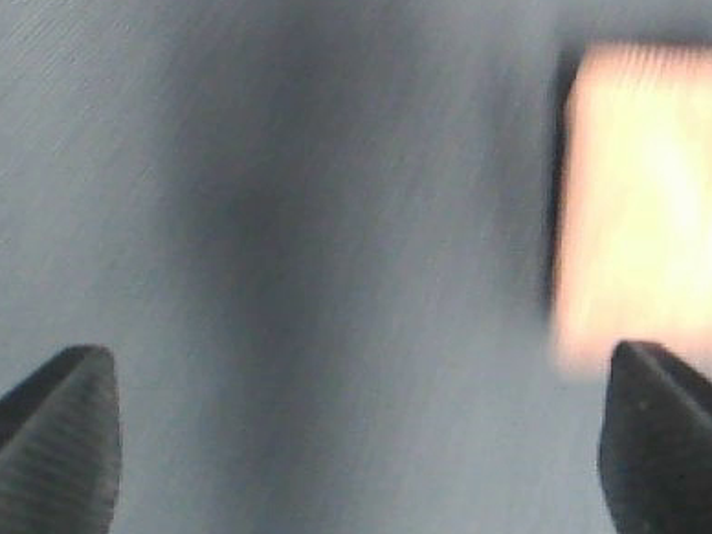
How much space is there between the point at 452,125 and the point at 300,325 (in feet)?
0.294

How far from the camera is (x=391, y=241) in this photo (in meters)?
0.325

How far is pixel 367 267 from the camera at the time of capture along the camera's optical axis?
324 mm

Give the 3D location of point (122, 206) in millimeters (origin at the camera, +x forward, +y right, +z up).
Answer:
(309, -80, 21)

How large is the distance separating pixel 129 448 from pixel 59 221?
3.22 inches

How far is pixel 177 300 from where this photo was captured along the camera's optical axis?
316mm

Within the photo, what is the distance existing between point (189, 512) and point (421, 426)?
86 millimetres

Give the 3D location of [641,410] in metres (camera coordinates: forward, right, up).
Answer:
(0.109, 0.033, -0.017)

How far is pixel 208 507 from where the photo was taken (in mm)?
328

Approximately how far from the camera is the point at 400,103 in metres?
0.318

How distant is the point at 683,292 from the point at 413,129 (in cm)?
10.5

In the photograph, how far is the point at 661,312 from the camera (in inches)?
11.47

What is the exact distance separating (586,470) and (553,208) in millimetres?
98

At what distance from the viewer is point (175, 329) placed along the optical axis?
12.50 inches

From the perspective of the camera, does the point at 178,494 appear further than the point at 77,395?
Yes

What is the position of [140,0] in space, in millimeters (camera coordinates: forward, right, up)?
(300, -73, 90)

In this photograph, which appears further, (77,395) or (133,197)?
(133,197)

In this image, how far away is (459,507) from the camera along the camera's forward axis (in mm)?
342

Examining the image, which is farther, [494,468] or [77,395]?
[494,468]

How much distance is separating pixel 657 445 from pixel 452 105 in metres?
0.229

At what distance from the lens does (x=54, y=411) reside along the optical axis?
0.327 ft
